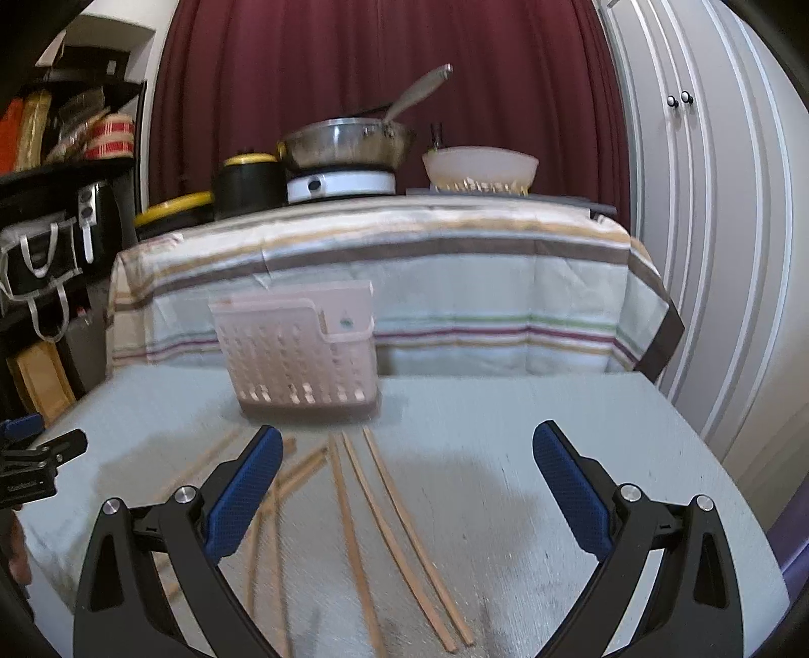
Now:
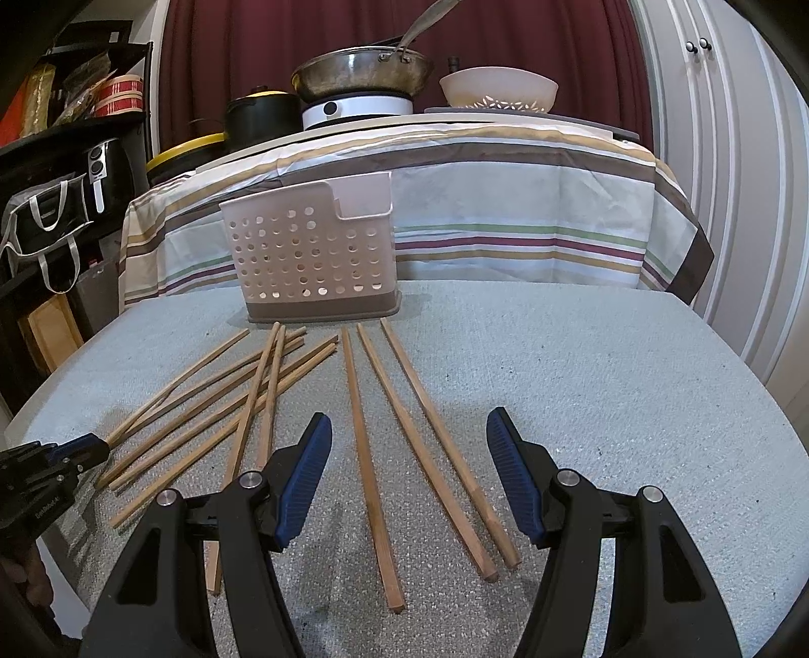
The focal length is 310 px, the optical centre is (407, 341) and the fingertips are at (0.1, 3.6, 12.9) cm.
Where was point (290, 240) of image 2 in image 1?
[278, 350]
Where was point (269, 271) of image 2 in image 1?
[258, 376]
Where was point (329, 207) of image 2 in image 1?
[314, 324]
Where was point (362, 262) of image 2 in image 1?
[345, 374]
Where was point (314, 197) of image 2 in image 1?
[299, 314]
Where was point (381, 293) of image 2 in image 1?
[364, 403]
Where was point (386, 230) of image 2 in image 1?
[366, 345]
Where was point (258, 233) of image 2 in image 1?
[247, 341]
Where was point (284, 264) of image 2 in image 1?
[273, 371]
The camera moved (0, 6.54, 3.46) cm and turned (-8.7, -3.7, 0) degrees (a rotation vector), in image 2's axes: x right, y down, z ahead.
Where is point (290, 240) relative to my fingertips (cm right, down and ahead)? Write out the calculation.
In image 1: (278, 350)
Lens distortion: too large to triangulate
Estimated depth ≈ 28.6 cm
Right of the camera ≈ -11.8 cm
Down from the camera ≈ -10.2 cm
From the fingertips = (right, down, depth) − fingertips = (-11.8, -10.2, 28.6) − (0.1, 3.6, 12.9) = (-11.9, -13.8, 15.7) cm
If I closed now, would that point be between the fingertips? no
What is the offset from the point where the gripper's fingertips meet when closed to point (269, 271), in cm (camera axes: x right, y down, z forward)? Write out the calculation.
In image 1: (258, 376)
Lens distortion: too large to triangulate
Estimated depth ≈ 30.9 cm
Right of the camera ≈ -15.1 cm
Down from the camera ≈ -7.7 cm
From the fingertips = (right, down, depth) − fingertips = (-15.1, -7.7, 30.9) − (0.1, 3.6, 12.9) = (-15.2, -11.3, 18.0) cm
If I closed now, would that point be between the fingertips? no
